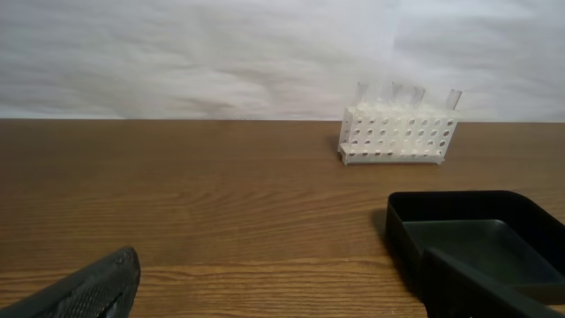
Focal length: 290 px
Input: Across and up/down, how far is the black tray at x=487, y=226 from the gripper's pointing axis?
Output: right 10.2 inches and down 6.6 inches
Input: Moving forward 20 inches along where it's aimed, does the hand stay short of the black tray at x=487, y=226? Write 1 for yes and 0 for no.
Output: 0
